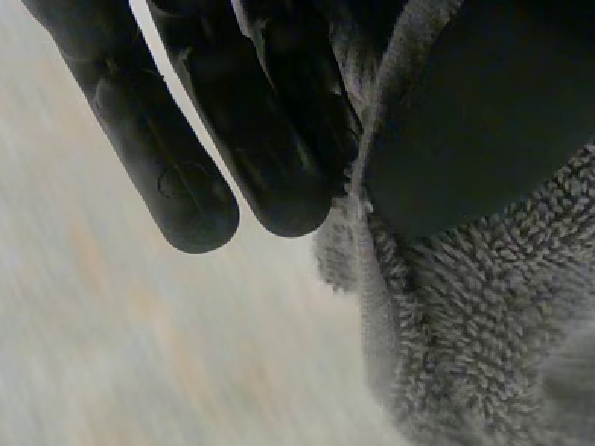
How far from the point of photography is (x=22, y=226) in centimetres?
62.5

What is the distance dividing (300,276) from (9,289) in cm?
28.3

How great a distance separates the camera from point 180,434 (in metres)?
0.56

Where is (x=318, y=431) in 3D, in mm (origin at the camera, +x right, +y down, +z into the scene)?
(21, 197, 559)

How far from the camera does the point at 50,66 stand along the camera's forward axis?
671mm

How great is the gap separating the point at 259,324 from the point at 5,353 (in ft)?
0.79

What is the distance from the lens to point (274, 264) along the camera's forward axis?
0.60m

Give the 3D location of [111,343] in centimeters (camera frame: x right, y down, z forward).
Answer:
(-17.7, 11.6, 59.0)

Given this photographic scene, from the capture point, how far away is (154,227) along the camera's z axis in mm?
619

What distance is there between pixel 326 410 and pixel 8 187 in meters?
0.39

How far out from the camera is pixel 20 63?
0.67 metres

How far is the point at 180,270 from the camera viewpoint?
606 millimetres

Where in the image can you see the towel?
(556, 359)

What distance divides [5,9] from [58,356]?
0.39 meters

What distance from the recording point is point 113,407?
57.4 cm
